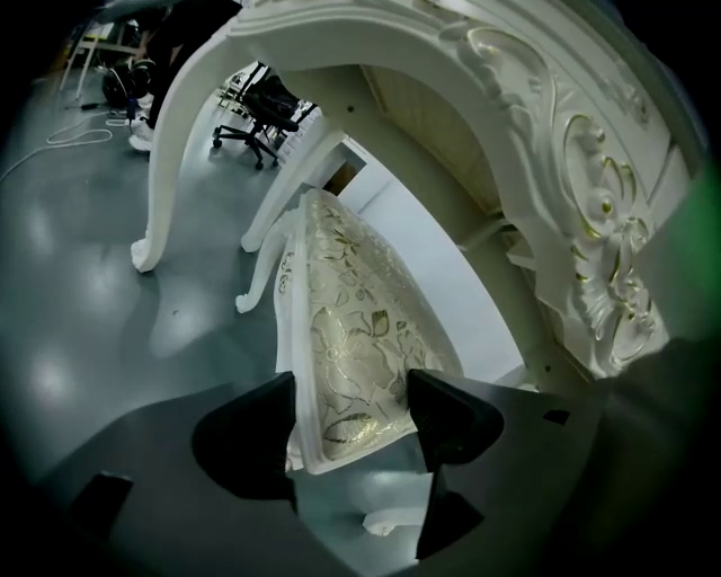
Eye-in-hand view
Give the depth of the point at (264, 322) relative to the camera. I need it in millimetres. Roughly 448 mm from the viewpoint.
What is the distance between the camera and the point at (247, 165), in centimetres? Approximately 95.1 cm.
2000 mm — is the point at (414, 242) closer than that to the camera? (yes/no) yes
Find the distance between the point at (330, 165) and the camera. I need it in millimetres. About 1535 mm from the camera.
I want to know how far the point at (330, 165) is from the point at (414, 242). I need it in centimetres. Just about 125.7 cm.
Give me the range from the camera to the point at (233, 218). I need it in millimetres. The depth is 602 mm.
